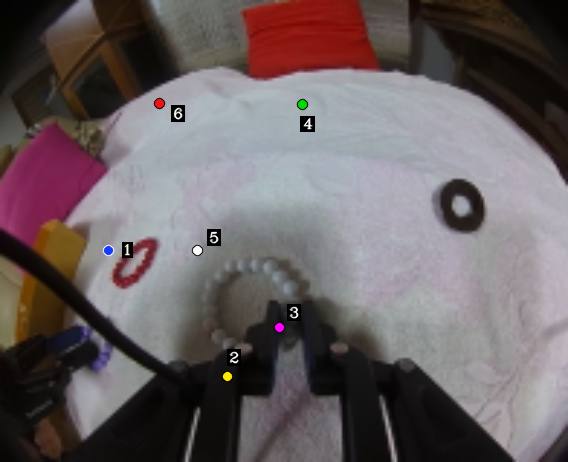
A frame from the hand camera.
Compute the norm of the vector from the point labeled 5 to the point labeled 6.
49.6 cm
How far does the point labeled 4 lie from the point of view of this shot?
26.4 cm
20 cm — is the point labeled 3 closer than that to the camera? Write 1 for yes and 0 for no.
1
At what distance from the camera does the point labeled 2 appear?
6.3 cm
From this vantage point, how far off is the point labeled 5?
16.8 cm
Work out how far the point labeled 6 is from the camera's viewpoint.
38.8 cm
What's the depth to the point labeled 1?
20.5 cm
